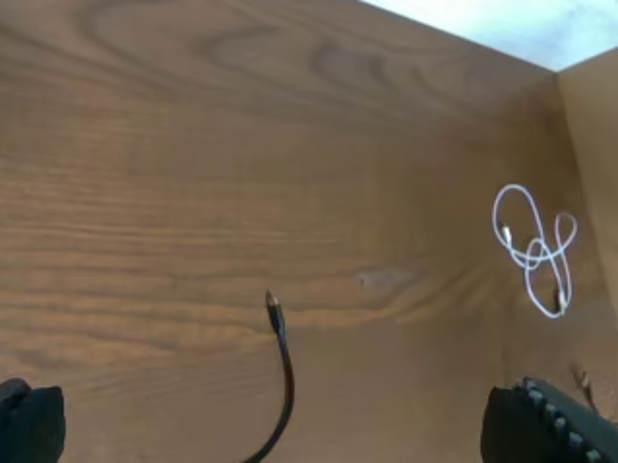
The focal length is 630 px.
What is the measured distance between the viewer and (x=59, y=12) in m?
0.44

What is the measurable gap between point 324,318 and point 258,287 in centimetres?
7.5

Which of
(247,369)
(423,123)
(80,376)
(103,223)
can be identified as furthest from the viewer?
(423,123)

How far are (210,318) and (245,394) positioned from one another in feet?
0.21

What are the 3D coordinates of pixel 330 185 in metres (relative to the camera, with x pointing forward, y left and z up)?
(0.598, -0.019, 0.045)

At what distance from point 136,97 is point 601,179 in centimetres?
76.6

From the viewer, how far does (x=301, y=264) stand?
1.809ft

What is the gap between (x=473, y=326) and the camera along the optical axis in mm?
708

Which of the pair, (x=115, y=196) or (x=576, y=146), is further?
(x=576, y=146)

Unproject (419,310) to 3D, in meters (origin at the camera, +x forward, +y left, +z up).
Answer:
(0.647, -0.110, -0.079)

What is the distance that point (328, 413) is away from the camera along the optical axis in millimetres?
537

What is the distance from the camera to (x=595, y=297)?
93.2 cm

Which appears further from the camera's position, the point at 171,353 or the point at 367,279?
the point at 367,279

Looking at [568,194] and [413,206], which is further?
[568,194]

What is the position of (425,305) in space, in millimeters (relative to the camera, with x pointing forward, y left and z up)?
(656, -118, -74)

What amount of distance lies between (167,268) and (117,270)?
0.04m

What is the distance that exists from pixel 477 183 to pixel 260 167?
34.2 cm

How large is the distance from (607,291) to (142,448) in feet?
2.54

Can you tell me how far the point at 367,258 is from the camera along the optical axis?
61.1cm

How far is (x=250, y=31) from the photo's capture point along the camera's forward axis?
567mm

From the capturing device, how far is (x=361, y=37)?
0.68 meters

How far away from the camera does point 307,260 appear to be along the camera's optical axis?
21.87 inches

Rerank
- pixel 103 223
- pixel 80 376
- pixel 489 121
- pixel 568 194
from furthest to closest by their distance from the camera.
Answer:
pixel 568 194 → pixel 489 121 → pixel 103 223 → pixel 80 376
